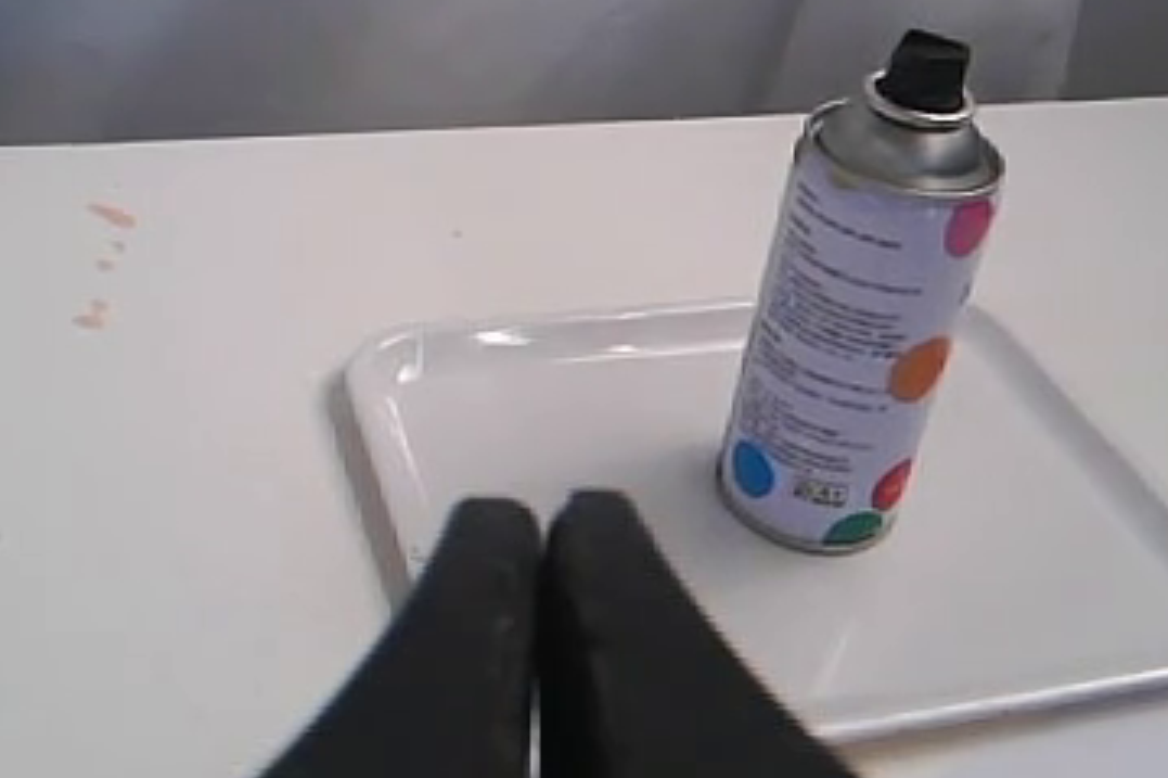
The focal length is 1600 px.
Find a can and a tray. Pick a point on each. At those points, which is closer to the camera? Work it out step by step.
Can: at (899, 180), depth: about 45.7 cm
Tray: at (1036, 581), depth: about 54.2 cm
Comparison: 45.7 < 54.2
Answer: can
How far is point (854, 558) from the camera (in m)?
0.54
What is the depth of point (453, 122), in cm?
94.0
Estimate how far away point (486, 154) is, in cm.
75.9
